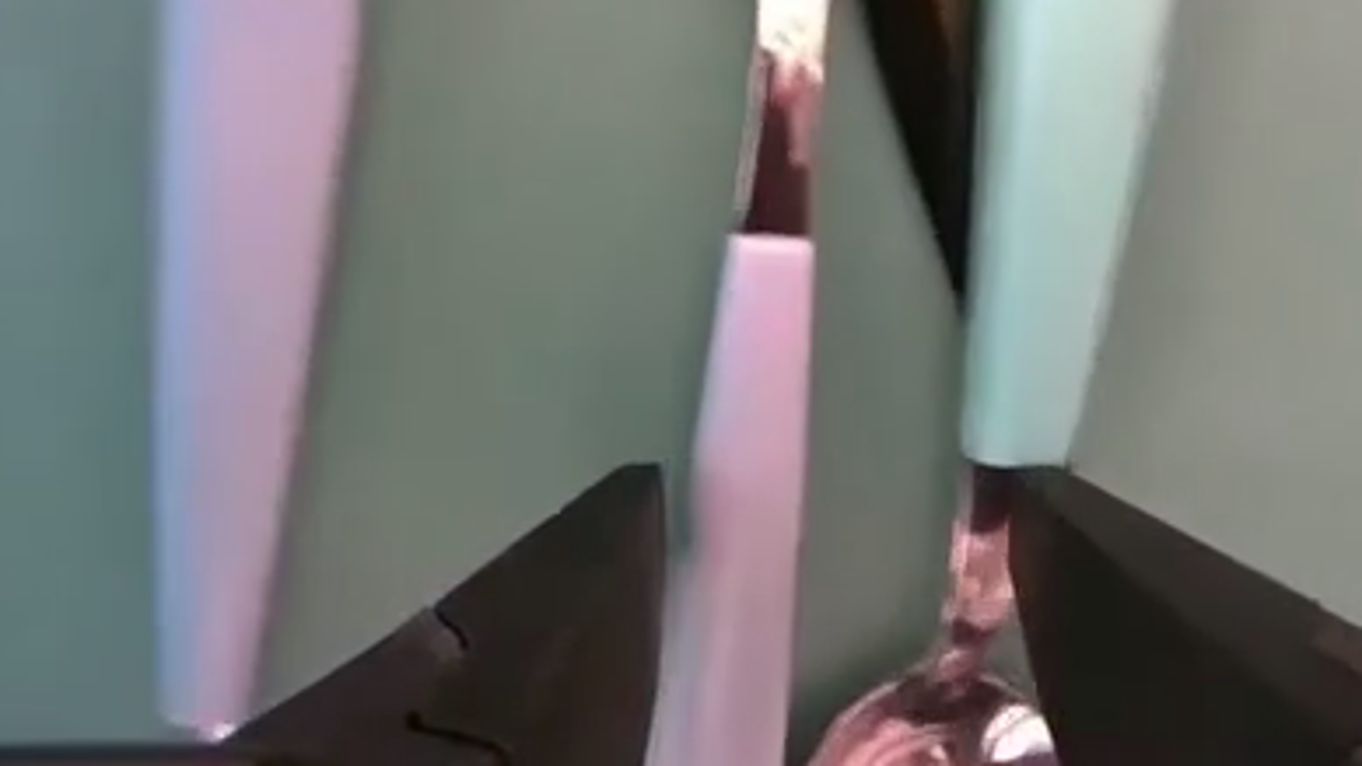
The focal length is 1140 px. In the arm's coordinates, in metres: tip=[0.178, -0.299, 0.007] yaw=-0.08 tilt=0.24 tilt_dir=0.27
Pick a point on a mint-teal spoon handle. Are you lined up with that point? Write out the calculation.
Mint-teal spoon handle: at (1073, 96)
Where the gripper would land: (833, 498)
Error right in the image ≈ 0.019 m
Error up in the image ≈ 0.039 m
Image right, in the arm's axes = (cos(yaw), sin(yaw)) = (cos(-0.08), sin(-0.08)) = (0.997, -0.080)
Image up, in the arm's axes = (-sin(yaw), cos(yaw)) = (0.080, 0.997)
Move = error right * image right + error up * image up = 0.019 * (0.997, -0.080) + 0.039 * (0.080, 0.997) = (0.022, 0.037) m
Goal = tip + move = (0.178, -0.299) + (0.022, 0.037) = (0.200, -0.262) m
Distance to move = sqrt(0.022^2 + 0.037^2) = 0.043 m
Lined up (within 0.02 m)? 0.043 >= 0.02, so no
